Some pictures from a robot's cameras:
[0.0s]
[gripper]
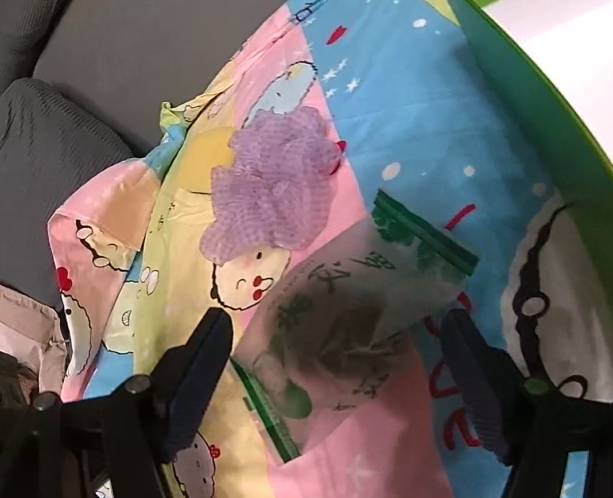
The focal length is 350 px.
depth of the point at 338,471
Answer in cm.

15.7

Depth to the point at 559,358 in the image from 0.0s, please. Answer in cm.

10.7

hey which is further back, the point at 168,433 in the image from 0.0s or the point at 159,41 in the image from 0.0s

point at 159,41 in the image from 0.0s

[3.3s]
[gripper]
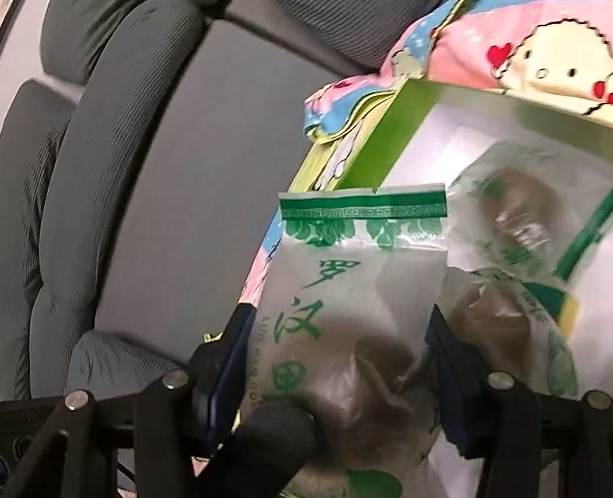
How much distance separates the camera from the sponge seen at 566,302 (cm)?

12.9

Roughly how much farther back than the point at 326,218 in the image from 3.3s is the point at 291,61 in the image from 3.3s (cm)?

46.6

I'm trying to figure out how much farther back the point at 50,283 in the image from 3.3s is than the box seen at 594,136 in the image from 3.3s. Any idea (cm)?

57.3

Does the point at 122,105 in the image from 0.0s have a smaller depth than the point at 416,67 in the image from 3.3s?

no

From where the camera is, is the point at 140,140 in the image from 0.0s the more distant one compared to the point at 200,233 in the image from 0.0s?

yes

